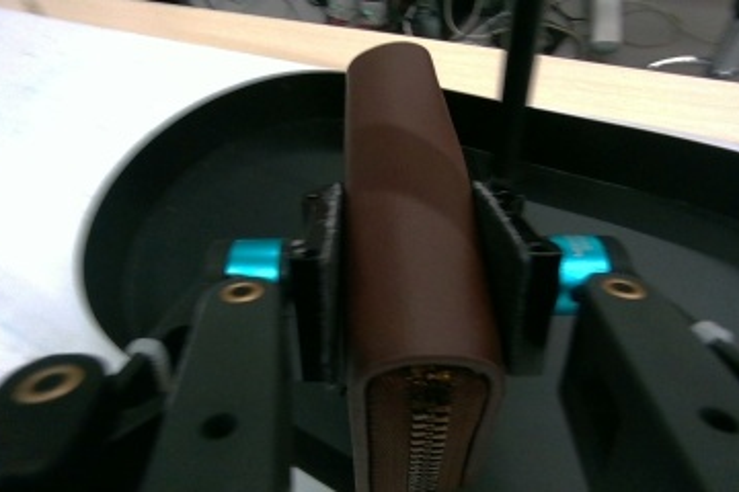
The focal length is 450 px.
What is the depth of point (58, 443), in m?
0.049
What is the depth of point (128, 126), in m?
0.269
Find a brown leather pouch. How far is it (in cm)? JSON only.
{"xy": [423, 376], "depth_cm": 8.2}
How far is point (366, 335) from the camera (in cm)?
8.1
